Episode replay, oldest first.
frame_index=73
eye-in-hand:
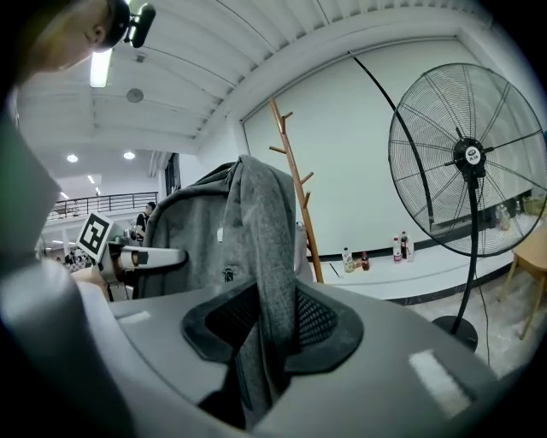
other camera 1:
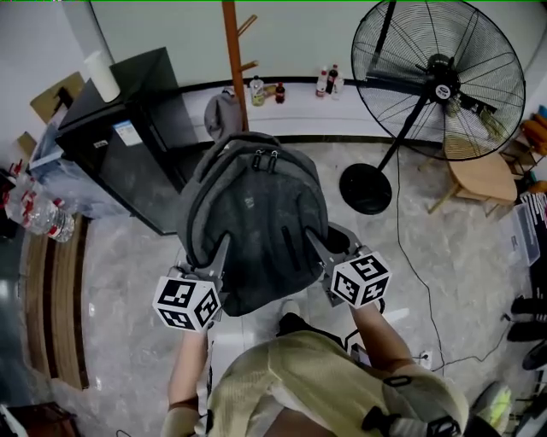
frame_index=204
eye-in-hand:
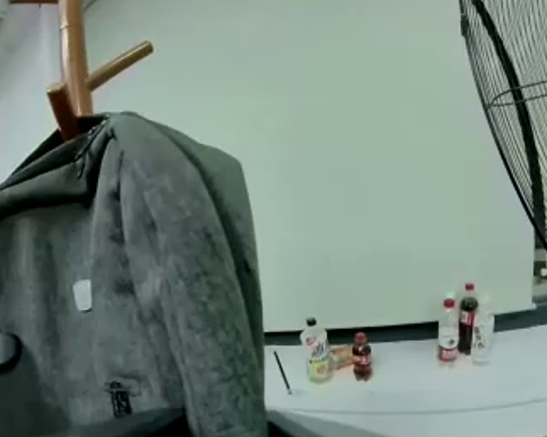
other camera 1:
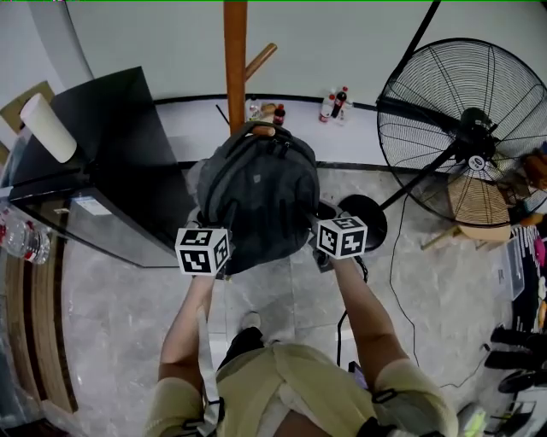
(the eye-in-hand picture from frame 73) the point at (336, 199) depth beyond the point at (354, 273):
20.6cm
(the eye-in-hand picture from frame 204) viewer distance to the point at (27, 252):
12.1cm
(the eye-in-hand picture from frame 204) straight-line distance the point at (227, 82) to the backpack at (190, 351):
106.7cm
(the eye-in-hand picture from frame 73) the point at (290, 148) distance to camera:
59.6cm
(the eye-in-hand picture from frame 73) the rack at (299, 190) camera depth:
57.9cm
